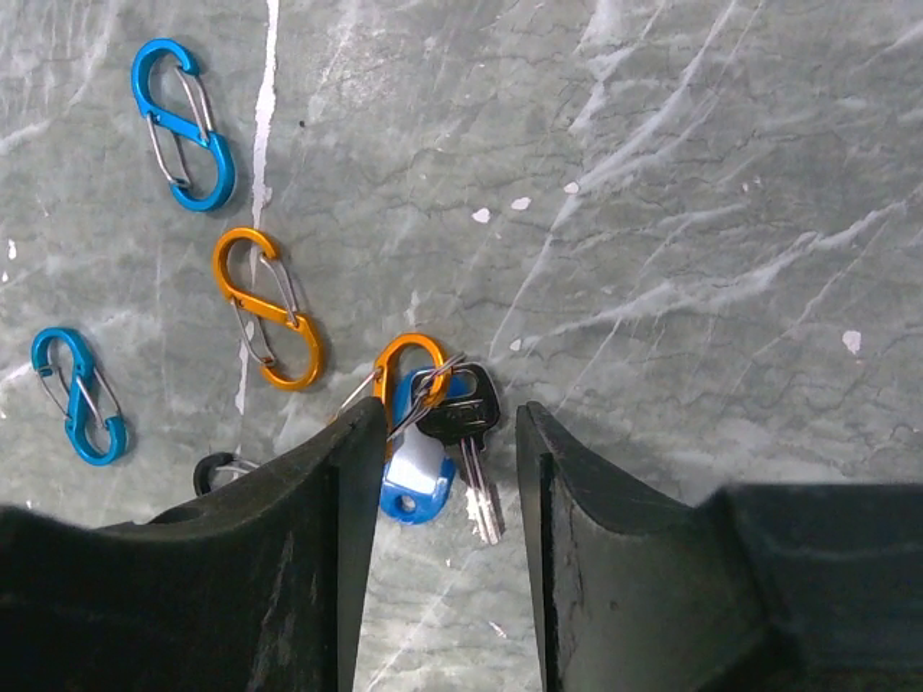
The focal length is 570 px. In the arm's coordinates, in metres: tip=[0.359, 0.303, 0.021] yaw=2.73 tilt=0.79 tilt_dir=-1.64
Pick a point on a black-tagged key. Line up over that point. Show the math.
Black-tagged key: pixel (466, 417)
Spot straight below the gripper: (467, 401)
Offset right in the picture ≈ 0.000 m
Offset up in the picture ≈ -0.005 m
Picture right, in the arm's axes = (cos(yaw), sin(yaw)) = (cos(2.73), sin(2.73)) = (-0.916, 0.400)
Picture up, in the arm's axes = (-sin(yaw), cos(yaw)) = (-0.400, -0.916)
Move = offset right × picture right + offset up × picture up = 0.000 × (-0.916, 0.400) + (-0.005) × (-0.400, -0.916) = (0.002, 0.005) m
New position = tip + move = (0.359, 0.303) + (0.002, 0.005) = (0.361, 0.308) m
Length of the move = √(0.002² + 0.005²) = 0.005 m
Lined up already (within 0.02 m)? 0.005 < 0.02, so yes
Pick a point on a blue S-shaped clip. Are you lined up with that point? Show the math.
Blue S-shaped clip: pixel (199, 130)
Spot straight below the gripper: (467, 401)
Offset right in the picture ≈ -0.080 m
Offset up in the picture ≈ 0.074 m
Picture right, in the arm's axes = (cos(yaw), sin(yaw)) = (cos(2.73), sin(2.73)) = (-0.916, 0.400)
Picture up, in the arm's axes = (-sin(yaw), cos(yaw)) = (-0.400, -0.916)
Move = offset right × picture right + offset up × picture up = -0.080 × (-0.916, 0.400) + 0.074 × (-0.400, -0.916) = (0.044, -0.100) m
New position = tip + move = (0.359, 0.303) + (0.044, -0.100) = (0.403, 0.203) m
Length of the move = √(0.044² + (-0.100)²) = 0.109 m
Lined up (within 0.02 m)? 0.109 ≥ 0.02, so no
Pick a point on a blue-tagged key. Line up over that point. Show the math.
Blue-tagged key: pixel (418, 472)
Spot straight below the gripper: (467, 401)
Offset right in the picture ≈ -0.016 m
Offset up in the picture ≈ -0.023 m
Picture right, in the arm's axes = (cos(yaw), sin(yaw)) = (cos(2.73), sin(2.73)) = (-0.916, 0.400)
Picture up, in the arm's axes = (-sin(yaw), cos(yaw)) = (-0.400, -0.916)
Move = offset right × picture right + offset up × picture up = -0.016 × (-0.916, 0.400) + (-0.023) × (-0.400, -0.916) = (0.024, 0.015) m
New position = tip + move = (0.359, 0.303) + (0.024, 0.015) = (0.383, 0.318) m
Length of the move = √(0.024² + 0.015²) = 0.028 m
Lined up already (within 0.02 m)? 0.028 ≥ 0.02, so no
